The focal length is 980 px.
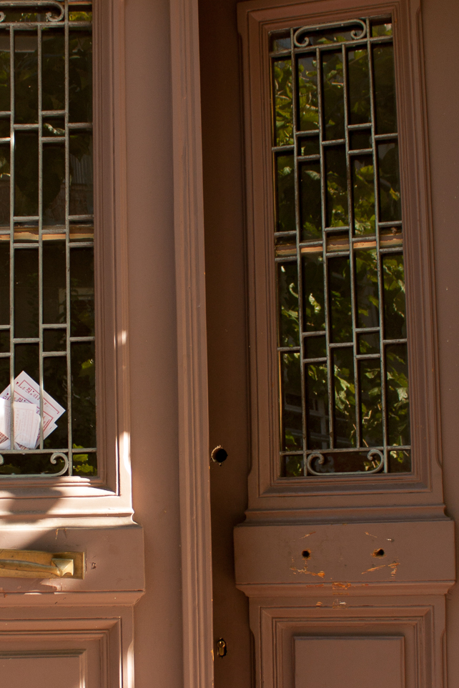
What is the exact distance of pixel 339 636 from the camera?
9.82ft

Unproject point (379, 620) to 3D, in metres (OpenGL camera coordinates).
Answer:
(0.46, -0.85, -2.98)

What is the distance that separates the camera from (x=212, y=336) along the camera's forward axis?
3251 mm

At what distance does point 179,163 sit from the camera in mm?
3008

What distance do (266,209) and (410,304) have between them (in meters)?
0.57

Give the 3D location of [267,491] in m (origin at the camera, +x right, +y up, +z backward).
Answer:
(0.12, -0.47, -3.11)

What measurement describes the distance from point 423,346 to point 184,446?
83 centimetres

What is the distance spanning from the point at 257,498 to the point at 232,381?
40 centimetres

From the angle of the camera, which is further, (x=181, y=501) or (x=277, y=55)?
(x=277, y=55)

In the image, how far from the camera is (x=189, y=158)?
3.02 m

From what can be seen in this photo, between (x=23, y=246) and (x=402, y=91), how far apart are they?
1305 millimetres

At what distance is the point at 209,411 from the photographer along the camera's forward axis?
3.16 m

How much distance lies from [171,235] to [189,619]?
1.15 meters

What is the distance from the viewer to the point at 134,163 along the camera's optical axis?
3.05 meters

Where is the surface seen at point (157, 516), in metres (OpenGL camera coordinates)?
(-0.21, -0.51, -2.85)

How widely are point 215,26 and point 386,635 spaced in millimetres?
2077

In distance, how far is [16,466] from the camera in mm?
2895

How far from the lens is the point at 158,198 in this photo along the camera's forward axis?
9.93 ft

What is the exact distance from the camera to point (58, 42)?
3146mm
